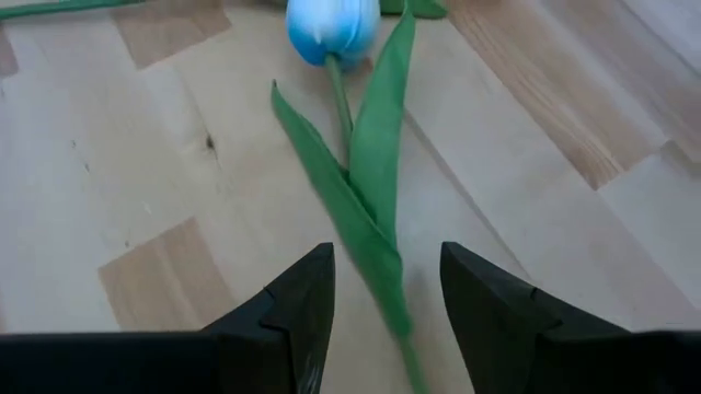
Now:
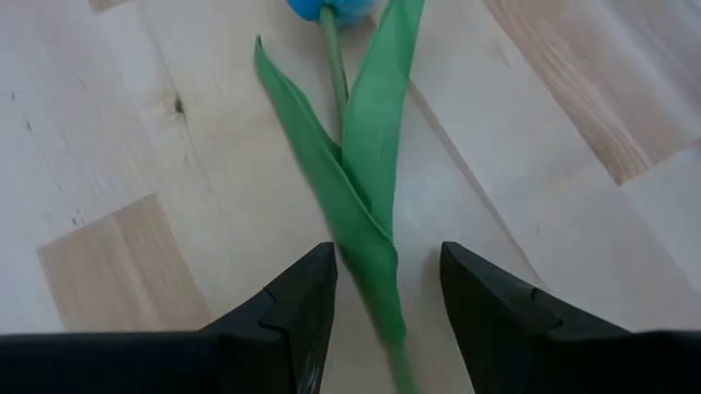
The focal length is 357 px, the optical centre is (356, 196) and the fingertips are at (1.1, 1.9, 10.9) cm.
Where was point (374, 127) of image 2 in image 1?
[376, 151]
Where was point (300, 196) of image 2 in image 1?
[314, 214]
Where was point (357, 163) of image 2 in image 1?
[363, 184]
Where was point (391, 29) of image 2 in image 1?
[386, 68]
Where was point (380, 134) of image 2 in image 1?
[381, 157]
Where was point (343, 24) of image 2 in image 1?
[345, 67]
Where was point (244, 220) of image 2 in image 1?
[268, 236]
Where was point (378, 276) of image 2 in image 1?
[386, 279]
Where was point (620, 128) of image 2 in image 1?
[592, 140]
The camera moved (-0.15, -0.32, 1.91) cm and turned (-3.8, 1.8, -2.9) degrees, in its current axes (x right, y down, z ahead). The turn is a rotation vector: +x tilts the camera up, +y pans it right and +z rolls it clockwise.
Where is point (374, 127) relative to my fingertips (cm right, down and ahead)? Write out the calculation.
In image 1: (376, 151)
Lens distortion: small
Without the rotation = (376, 151) rotated by (3.8, -1.8, 2.9) degrees = (368, 128)
Parallax in x = 368 - 374 = -6 px, too small to triangulate
Depth ≈ 10.3 cm
Right of the camera = (x - centre x) * depth / focal length = (374 - 356) * 10.3 / 357 = 0.5 cm
Down from the camera = (y - centre y) * depth / focal length = (127 - 196) * 10.3 / 357 = -2.0 cm
From the fingertips = (right, down, depth) - fingertips = (0.5, -2.0, 10.3) - (1.1, 1.9, 10.9) = (-0.6, -3.9, -0.6) cm
Would the fingertips close on that exact spot? no
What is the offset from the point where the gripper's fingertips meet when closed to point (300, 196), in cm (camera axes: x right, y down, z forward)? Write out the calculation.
In image 1: (314, 214)
Lens distortion: small
Without the rotation = (314, 214) rotated by (3.8, -1.8, 2.9) degrees = (302, 188)
Parallax in y = 188 - 196 = -8 px, too small to triangulate
Depth ≈ 11.7 cm
Right of the camera = (x - centre x) * depth / focal length = (300 - 356) * 11.7 / 357 = -1.8 cm
Down from the camera = (y - centre y) * depth / focal length = (196 - 196) * 11.7 / 357 = 0.0 cm
From the fingertips = (right, down, depth) - fingertips = (-1.8, 0.0, 11.7) - (1.1, 1.9, 10.9) = (-2.9, -1.9, 0.8) cm
Would the fingertips close on that exact spot? maybe
